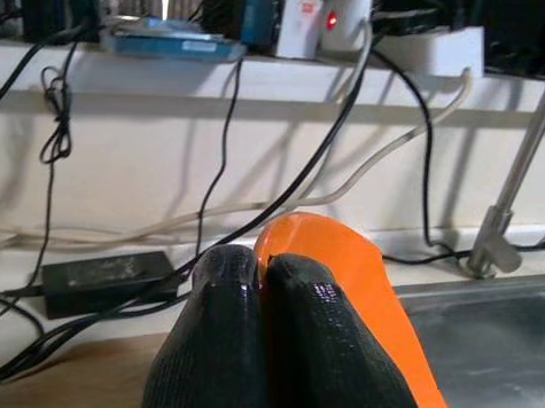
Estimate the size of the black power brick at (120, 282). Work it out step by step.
Actual size ≈ 11.9 cm
Opposite edges: (43, 292), (167, 277)
Size in pixels = √((167 - 43)² + (292 - 277)²) = 125 px
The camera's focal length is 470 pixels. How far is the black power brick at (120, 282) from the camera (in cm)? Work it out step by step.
Depth = focal length · actual size / size in pixels = 470 · 11.9 / 125 = 44.7 cm
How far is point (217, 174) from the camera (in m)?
0.462
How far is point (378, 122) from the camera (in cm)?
52.9
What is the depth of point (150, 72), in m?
0.416
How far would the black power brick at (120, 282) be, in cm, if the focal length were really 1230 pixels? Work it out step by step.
Depth = focal length · actual size / size in pixels = 1230 · 11.9 / 125 = 117.1 cm
